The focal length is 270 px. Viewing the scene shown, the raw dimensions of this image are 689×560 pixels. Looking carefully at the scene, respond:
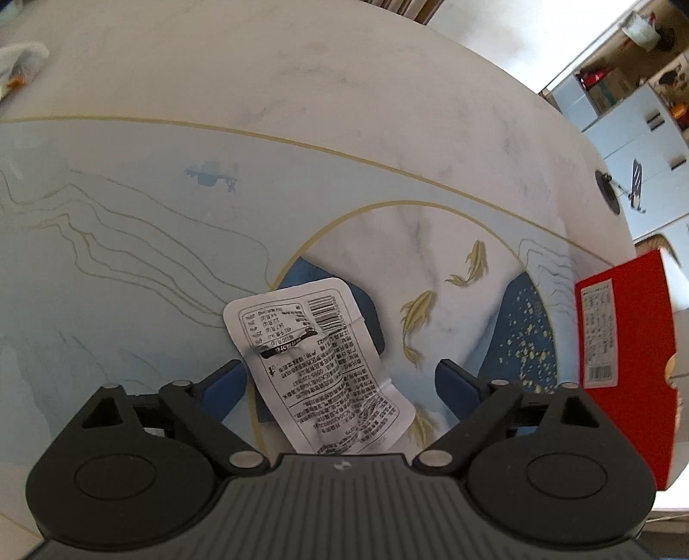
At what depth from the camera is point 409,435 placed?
12.9 centimetres

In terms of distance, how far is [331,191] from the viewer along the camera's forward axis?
148mm

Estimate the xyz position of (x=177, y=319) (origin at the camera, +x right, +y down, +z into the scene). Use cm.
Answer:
(-7.9, 1.5, 11.5)

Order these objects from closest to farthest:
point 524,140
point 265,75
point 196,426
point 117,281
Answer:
point 196,426 → point 117,281 → point 265,75 → point 524,140

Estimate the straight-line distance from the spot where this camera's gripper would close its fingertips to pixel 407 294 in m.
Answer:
0.051

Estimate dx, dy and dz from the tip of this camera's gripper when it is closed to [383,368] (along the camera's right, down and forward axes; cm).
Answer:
(2.2, 0.6, 0.2)

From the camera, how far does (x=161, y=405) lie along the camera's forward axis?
72mm

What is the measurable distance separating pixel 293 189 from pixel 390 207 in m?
0.058

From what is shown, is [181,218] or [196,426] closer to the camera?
[196,426]

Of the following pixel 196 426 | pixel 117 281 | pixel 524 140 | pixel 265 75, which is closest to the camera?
pixel 196 426

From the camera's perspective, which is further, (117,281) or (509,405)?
(117,281)

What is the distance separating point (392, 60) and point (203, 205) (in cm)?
21.7

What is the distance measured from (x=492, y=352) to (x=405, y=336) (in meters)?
0.065

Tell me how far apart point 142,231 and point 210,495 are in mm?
132

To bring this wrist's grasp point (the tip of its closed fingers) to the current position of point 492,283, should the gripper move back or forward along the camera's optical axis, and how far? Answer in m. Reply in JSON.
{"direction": "forward", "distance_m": 0.032}

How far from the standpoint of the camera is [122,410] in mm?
60

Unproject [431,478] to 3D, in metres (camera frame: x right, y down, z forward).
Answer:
(0.020, 0.042, 0.047)

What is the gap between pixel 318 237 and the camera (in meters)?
0.141

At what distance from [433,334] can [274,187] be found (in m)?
0.119

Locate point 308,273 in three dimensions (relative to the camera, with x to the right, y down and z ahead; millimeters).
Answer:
(-16, -7, 136)

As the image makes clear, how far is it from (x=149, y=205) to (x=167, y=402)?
0.353 ft

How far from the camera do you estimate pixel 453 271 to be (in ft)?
0.514

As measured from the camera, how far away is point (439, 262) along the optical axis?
0.511 ft

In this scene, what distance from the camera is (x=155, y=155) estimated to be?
4.84 inches

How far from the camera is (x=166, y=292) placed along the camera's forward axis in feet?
0.379

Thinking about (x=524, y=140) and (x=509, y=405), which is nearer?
(x=509, y=405)

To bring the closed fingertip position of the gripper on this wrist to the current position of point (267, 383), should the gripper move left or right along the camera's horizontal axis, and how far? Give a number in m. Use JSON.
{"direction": "left", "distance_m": 0.034}
